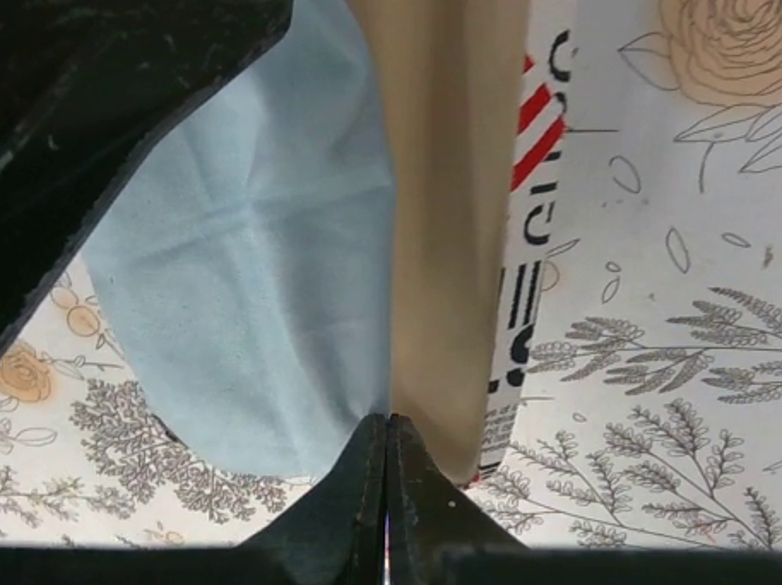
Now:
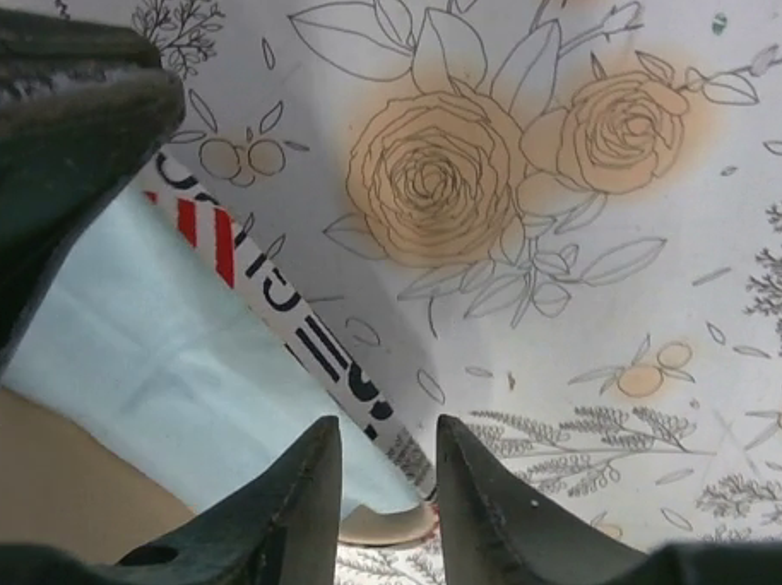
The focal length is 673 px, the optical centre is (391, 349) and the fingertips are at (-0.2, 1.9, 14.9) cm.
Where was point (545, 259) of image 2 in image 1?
out of view
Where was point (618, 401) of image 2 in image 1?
out of view
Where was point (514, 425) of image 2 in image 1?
[754, 310]
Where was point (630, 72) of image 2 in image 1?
out of view
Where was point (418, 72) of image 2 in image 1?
out of view
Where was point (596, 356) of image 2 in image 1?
out of view
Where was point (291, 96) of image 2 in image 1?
out of view
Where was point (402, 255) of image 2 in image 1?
[696, 88]
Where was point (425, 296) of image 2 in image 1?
[705, 141]
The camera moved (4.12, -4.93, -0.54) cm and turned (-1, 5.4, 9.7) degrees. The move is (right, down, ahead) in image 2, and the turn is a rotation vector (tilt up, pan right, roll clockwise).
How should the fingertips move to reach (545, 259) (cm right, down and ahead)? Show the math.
Same point in image 1: out of view, so can't triangulate
Depth ≈ 16.0 cm
Right of the camera = (x − centre x) × depth / focal length = (545 − 391) × 16.0 / 673 = 3.7 cm
Down from the camera = (y − centre y) × depth / focal length = (259 − 349) × 16.0 / 673 = -2.1 cm
Offset = (right, down, depth) − fingertips = (3.7, -2.1, 16.0) − (-0.2, 1.9, 14.9) = (3.9, -4.0, 1.1) cm
Is that point where the fingertips would close? no
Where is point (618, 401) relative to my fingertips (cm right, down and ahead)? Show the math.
Same point in image 1: out of view, so can't triangulate
Depth ≈ 18.2 cm
Right of the camera = (x − centre x) × depth / focal length = (618 − 391) × 18.2 / 673 = 6.1 cm
Down from the camera = (y − centre y) × depth / focal length = (401 − 349) × 18.2 / 673 = 1.4 cm
Offset = (right, down, depth) − fingertips = (6.1, 1.4, 18.2) − (-0.2, 1.9, 14.9) = (6.3, -0.5, 3.3) cm
Is that point where the fingertips would close? no
